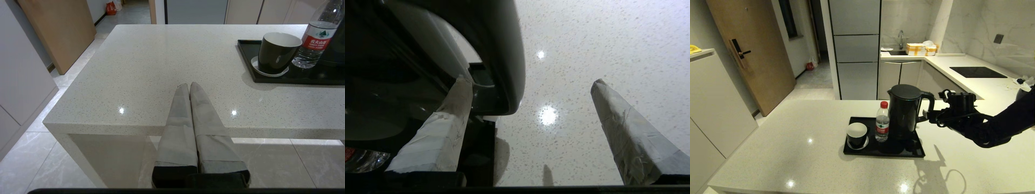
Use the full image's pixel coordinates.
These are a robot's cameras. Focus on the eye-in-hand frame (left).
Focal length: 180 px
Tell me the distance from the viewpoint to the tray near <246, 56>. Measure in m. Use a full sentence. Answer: The range from the camera to the tray near <246, 56> is 0.573m.
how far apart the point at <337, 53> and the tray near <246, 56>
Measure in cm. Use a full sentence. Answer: In the real scene, the point at <337, 53> and the tray near <246, 56> are separated by 23.8cm, point to point.
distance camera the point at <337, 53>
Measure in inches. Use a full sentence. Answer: Seen from the camera, the point at <337, 53> lies at a depth of 19.5in.
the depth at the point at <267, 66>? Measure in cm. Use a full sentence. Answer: The distance between the lens and the point at <267, 66> is 47.3cm.
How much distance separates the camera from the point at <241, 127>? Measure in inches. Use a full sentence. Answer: The distance from the camera to the point at <241, 127> is 14.6in.
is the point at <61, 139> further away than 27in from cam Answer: no
